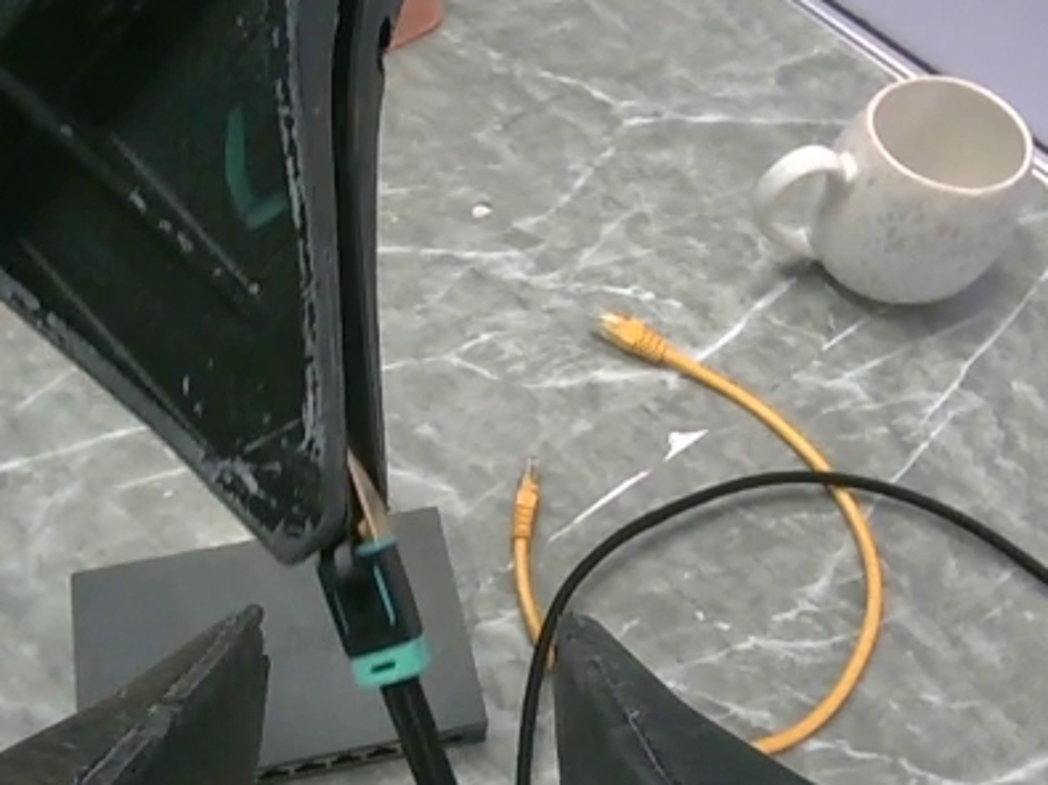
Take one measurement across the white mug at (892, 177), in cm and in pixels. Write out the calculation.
Actual size ~ 10.1 cm
Opposite edges: (852, 118), (968, 286)
Size in the image = sqrt((968 - 852)**2 + (286 - 118)**2) = 204 px
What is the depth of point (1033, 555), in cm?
47.4
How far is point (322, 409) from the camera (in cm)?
15.4
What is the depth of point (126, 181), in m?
0.15
